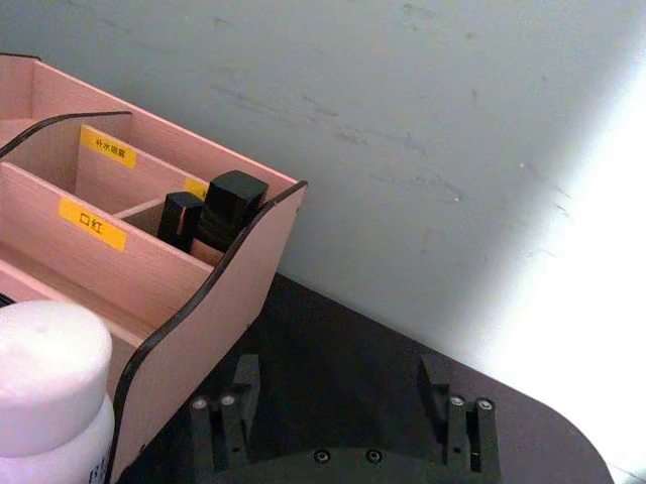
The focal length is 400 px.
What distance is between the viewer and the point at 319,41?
36.4cm

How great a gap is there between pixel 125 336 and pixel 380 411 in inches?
8.60

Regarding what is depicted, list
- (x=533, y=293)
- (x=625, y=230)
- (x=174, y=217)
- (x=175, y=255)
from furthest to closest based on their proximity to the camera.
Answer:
(x=533, y=293) → (x=625, y=230) → (x=174, y=217) → (x=175, y=255)

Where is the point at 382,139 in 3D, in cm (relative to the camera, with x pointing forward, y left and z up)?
(38.1, -5.9, 9.9)

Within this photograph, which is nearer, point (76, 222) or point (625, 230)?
point (76, 222)

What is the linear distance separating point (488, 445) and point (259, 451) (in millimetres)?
180

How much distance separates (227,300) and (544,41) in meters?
0.320

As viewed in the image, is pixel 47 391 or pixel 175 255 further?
pixel 175 255

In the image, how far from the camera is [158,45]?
0.409 m

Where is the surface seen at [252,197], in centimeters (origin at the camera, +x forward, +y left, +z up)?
(23.7, 4.0, 2.7)

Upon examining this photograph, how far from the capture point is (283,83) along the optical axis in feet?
1.271

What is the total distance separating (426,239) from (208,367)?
0.240m

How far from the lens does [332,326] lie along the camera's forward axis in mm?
398

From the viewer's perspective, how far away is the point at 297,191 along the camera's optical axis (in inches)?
11.69

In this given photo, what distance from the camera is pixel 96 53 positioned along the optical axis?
43.2 cm

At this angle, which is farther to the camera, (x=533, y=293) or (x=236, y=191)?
(x=533, y=293)

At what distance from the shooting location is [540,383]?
423 millimetres

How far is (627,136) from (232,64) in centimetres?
36.0

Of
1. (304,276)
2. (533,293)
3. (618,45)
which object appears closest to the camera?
(618,45)

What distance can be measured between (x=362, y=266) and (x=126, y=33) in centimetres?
35.1

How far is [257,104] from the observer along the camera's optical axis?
1.317ft

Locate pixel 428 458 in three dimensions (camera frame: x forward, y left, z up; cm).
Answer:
(30.2, -8.3, -16.6)

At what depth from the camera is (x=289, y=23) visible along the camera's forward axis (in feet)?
1.202
